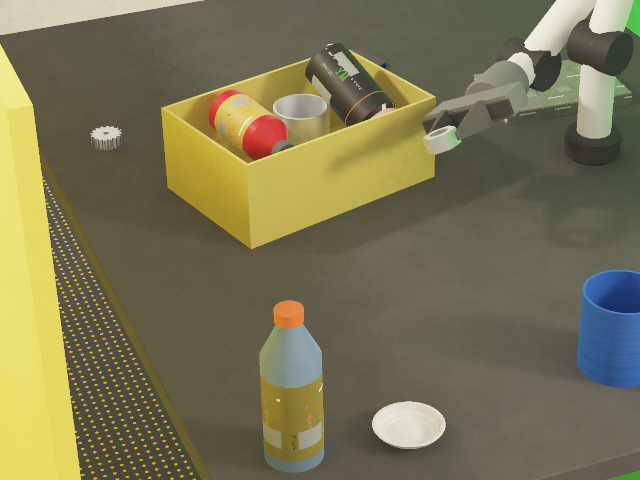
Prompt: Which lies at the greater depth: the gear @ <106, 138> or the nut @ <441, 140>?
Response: The gear lies farther out.

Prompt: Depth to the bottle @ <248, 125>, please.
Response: It's 2.06 m away.

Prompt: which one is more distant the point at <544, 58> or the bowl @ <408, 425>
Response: The point at <544, 58> is farther.

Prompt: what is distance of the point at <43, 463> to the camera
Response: Approximately 1.49 m.

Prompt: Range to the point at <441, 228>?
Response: Estimated at 2.07 m.

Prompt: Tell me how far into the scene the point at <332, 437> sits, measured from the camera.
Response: Roughly 1.71 m from the viewpoint.

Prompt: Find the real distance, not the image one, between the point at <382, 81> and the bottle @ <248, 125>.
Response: Estimated: 0.24 m.

